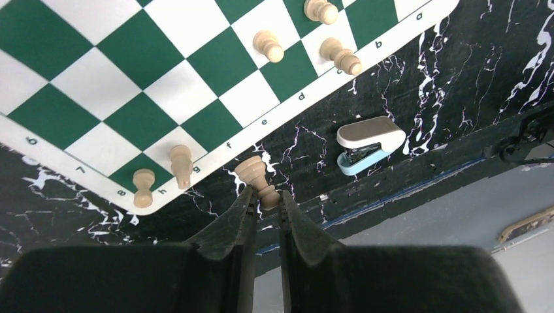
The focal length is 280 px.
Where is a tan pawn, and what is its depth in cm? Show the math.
Location: (337, 55)
Edges: (335, 66), (348, 49)
Span in the image = √((348 − 335)² + (66 − 49)²) = 21 px
Physical span ≈ 1.4 cm
Depth = focal length × physical span ÷ span in the image = 280 × 1.4 ÷ 21 = 18.7 cm
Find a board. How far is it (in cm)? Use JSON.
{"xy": [137, 77], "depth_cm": 18.4}
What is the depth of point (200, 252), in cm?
3.6
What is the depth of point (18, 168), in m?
0.199
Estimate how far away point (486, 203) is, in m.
0.518
